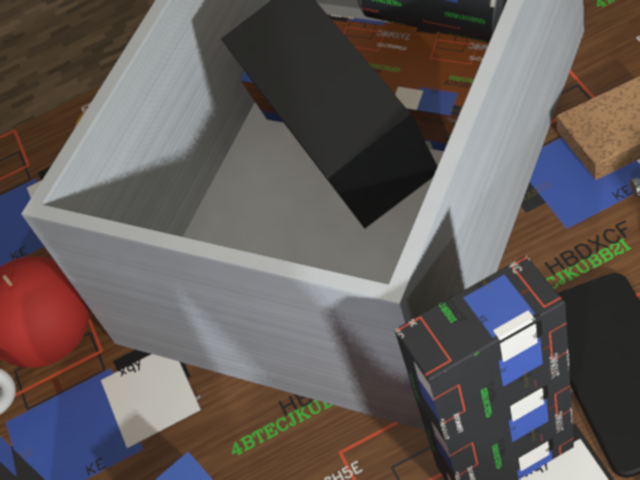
Q: Camera distance of the phone seen at 607,365, in cm? Answer in a sentence.
A: Measured from the camera, the phone seen at 607,365 is 74.6cm away.
Q: From where the camera stands, is the spot at pixel 448,286 or the box seen at 493,376 closer? Answer in a sentence.
A: Between the spot at pixel 448,286 and the box seen at 493,376, the lens is nearest to the box seen at 493,376.
Q: Not the pixel distance, the real one: how far is the phone seen at 607,365 from the box seen at 493,376, in cm? Answer in a sentence.
A: The vector from the phone seen at 607,365 to the box seen at 493,376 has a length of 17.5cm.
Q: Let me know the depth of the spot at pixel 408,219. (in cm) Answer in a sentence.
A: Judging by eye, the spot at pixel 408,219 is 85.5cm from the camera.
Q: Give the depth of the spot at pixel 373,15 relative to the camera. (in cm) Answer in a sentence.
A: The spot at pixel 373,15 lies at roughly 83.6cm from the camera.
Q: For the spot at pixel 207,142 and the spot at pixel 269,100, whose distance to the camera is larger? Answer in a sentence.
A: Of the two, the spot at pixel 207,142 and the spot at pixel 269,100, the farther is the spot at pixel 207,142.
Q: How far away from the viewer does the spot at pixel 84,212 sit, in cm? Use a full sentence.
A: The camera's distance to the spot at pixel 84,212 comes out to 76.1cm.
Q: Give me the depth of the spot at pixel 11,343. (in cm) Answer in a sentence.
A: The spot at pixel 11,343 has a depth from the camera of 80.0cm.
